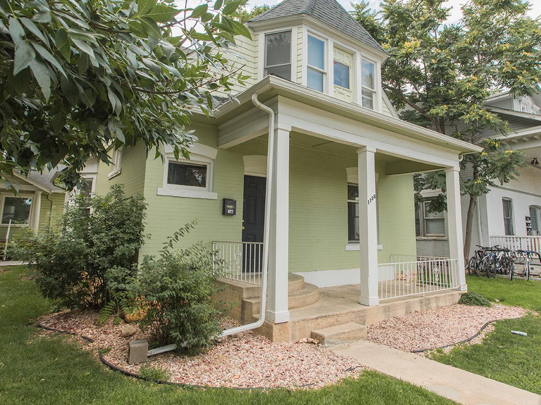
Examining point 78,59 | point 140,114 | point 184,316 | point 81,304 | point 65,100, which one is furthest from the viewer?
point 81,304

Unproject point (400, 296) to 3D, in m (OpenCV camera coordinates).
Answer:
(2.46, 1.75, 6.70)

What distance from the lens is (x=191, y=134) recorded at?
4571 mm

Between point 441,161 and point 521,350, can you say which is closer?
point 521,350

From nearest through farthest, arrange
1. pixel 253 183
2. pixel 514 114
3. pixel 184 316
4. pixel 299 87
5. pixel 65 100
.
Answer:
pixel 65 100 < pixel 184 316 < pixel 299 87 < pixel 253 183 < pixel 514 114

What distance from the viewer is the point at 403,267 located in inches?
365

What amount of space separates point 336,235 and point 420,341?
140 inches

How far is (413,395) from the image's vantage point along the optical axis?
132 inches

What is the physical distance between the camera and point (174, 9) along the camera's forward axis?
1741 mm

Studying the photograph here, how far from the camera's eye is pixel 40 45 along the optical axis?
5.10ft

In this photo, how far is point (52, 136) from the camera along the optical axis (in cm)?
254

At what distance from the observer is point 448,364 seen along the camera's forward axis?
4.30 m

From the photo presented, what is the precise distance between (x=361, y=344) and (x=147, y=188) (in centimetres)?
430

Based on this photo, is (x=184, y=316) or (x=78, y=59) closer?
(x=78, y=59)

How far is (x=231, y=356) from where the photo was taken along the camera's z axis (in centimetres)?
442

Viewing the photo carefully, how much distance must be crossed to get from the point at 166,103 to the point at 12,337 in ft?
14.9

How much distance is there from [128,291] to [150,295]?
0.36 m

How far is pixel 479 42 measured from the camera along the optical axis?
12.1 meters

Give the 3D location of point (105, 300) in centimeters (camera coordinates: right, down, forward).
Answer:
(-270, 161, 643)

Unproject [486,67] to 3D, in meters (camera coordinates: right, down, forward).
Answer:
(7.30, -4.56, 11.24)

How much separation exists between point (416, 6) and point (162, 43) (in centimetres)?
1392

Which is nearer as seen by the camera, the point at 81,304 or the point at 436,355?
the point at 436,355

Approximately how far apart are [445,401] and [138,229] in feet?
16.3
